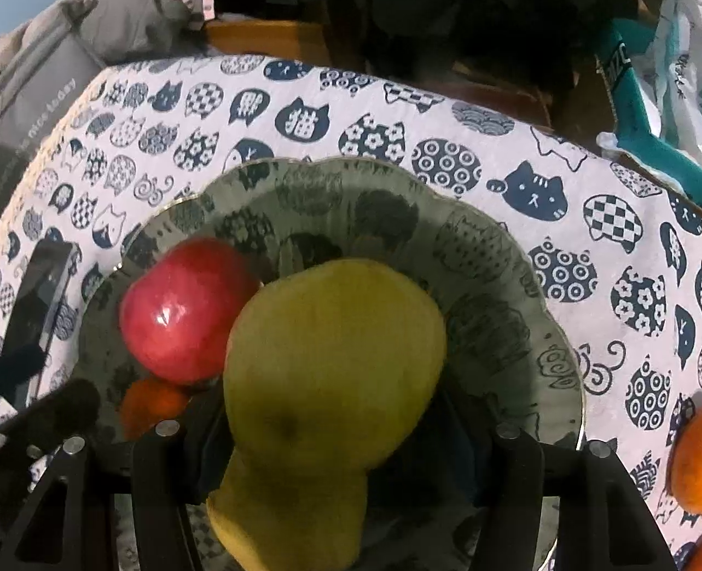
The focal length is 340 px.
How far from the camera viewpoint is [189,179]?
217 mm

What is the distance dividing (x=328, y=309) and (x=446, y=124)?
15.8cm

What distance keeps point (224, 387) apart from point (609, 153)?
1.197 feet

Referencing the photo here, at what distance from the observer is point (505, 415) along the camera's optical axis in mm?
135

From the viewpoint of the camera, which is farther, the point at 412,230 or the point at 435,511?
the point at 412,230

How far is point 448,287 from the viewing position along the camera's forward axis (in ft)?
0.543

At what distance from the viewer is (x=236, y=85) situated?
221 mm

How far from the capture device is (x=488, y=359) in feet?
0.488

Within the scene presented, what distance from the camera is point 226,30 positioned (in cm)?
54.7

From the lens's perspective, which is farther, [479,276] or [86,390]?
[479,276]

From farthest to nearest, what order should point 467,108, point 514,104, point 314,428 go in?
point 514,104, point 467,108, point 314,428

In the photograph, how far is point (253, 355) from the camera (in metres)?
0.080

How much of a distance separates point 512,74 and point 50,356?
0.749 metres

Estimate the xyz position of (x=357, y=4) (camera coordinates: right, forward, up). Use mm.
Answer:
(14, 342, 382)

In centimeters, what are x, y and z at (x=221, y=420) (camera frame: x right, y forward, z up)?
(-3.4, 8.0, -3.6)

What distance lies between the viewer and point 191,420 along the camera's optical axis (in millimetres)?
76

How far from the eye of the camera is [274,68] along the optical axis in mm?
214

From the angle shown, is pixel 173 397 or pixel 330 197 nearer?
pixel 173 397

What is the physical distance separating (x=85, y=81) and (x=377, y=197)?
457 millimetres

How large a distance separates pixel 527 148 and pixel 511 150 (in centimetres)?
1.1

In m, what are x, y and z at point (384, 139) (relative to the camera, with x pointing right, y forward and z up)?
(0.021, 0.191, 0.088)

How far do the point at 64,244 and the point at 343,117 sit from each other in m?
0.260

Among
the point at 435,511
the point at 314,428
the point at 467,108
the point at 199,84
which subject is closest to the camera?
the point at 314,428
